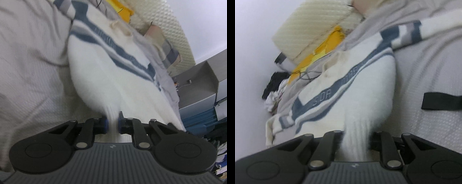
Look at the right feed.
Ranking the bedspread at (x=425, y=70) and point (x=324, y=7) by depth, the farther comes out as point (x=324, y=7).
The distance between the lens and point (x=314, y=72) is 83.1 cm.
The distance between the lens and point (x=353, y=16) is 102.2 cm.
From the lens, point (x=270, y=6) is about 98.2 cm away.
